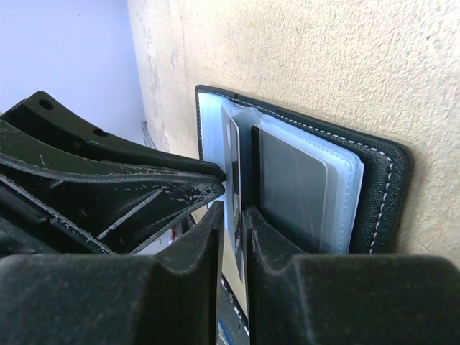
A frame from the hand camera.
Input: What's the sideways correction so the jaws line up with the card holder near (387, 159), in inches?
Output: Best guess: 1.6 inches to the right.
